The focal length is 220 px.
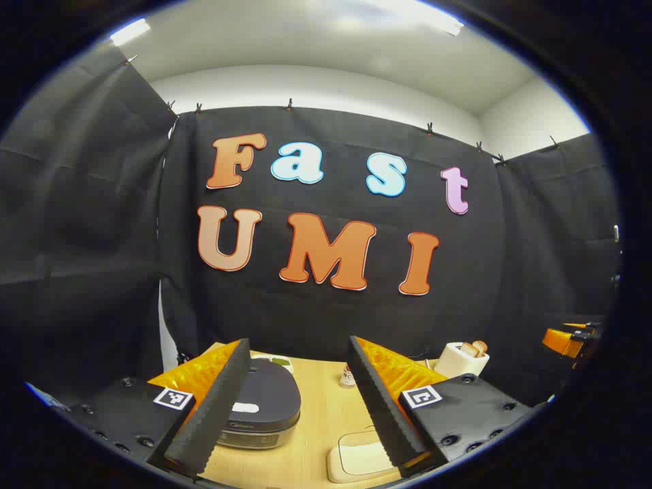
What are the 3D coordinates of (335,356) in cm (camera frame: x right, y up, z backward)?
(6.0, -57.9, -87.1)

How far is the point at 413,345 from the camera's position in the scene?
2.890 ft

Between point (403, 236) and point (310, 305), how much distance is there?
20.54 inches

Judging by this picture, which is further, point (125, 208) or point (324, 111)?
point (324, 111)

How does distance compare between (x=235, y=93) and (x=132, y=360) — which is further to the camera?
(x=235, y=93)

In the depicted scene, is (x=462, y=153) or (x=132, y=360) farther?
(x=462, y=153)

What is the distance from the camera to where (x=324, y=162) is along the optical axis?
2.980 ft

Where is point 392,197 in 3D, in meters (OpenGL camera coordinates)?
(0.299, 0.230, -0.909)

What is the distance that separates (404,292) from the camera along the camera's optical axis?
0.893 metres

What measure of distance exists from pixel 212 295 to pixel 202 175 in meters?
0.658

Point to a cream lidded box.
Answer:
(358, 456)

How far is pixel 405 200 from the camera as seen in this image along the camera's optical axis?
2.989 ft

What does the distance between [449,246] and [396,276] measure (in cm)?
31.7

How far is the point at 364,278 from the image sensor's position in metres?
0.886

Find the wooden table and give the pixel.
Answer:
[321, 414]

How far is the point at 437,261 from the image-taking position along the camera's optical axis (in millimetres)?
904

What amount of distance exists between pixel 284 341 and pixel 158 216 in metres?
0.934

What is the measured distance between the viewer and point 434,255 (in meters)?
0.905

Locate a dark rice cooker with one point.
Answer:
[263,407]

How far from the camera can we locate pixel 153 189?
794 millimetres
